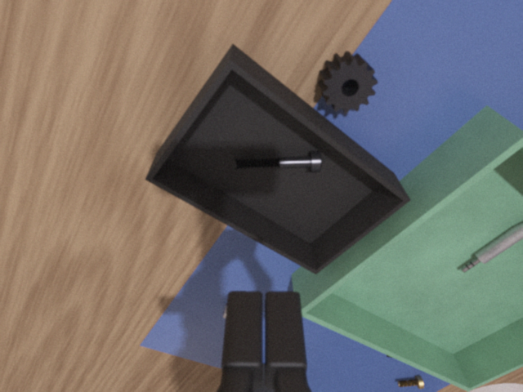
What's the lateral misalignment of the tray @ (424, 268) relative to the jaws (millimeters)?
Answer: For the tray @ (424, 268): 112 mm right.
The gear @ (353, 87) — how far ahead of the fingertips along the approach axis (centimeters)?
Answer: Around 9.5 cm forward.
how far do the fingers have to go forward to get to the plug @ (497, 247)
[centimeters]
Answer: About 9.5 cm.
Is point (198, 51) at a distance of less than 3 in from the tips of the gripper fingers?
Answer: nope
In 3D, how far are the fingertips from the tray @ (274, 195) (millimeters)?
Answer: Something like 104 mm.
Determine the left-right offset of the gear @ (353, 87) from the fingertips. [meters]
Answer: Close to 0.041 m right.
